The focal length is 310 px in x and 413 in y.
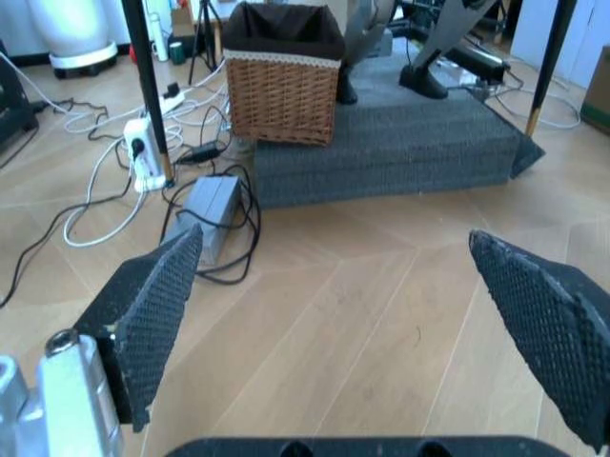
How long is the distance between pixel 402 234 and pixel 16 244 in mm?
1106

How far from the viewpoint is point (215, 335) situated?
654 millimetres

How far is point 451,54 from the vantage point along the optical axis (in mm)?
1389

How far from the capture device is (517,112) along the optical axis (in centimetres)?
128.1

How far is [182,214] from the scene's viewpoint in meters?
0.851

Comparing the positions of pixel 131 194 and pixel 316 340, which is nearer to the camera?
pixel 316 340

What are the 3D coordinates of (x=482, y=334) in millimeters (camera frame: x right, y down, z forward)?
(366, 163, 621)

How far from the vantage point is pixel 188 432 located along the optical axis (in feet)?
1.742

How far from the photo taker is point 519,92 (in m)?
1.411

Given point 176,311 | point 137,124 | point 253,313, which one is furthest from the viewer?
point 137,124

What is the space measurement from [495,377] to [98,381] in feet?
2.180

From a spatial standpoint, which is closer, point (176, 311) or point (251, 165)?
point (176, 311)

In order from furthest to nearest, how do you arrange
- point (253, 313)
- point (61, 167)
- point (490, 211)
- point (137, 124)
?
point (61, 167), point (137, 124), point (490, 211), point (253, 313)

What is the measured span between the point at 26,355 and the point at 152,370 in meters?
0.798

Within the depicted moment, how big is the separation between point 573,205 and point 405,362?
26.76 inches

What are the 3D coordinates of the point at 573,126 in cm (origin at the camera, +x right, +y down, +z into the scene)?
(104.3, -29.2, 117.7)

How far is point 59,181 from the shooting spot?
1.120 metres

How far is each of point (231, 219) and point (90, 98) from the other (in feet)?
4.607

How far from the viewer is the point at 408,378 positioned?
0.573 m

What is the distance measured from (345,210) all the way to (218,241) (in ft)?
1.196

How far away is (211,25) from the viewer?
206.3cm

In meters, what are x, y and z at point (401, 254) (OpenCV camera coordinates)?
(0.251, 0.051, 0.778)

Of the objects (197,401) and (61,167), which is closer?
(197,401)
